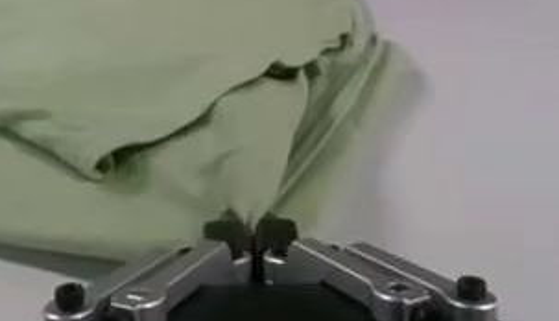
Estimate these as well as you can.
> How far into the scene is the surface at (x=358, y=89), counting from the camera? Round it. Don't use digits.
Fourteen inches
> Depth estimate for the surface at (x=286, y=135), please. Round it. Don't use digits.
Twelve inches
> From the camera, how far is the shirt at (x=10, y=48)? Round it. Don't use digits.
Fourteen inches
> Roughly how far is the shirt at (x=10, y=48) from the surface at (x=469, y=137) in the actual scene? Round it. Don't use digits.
Eleven inches
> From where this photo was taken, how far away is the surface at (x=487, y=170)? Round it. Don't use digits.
Twelve inches
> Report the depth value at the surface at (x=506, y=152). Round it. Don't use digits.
Thirteen inches
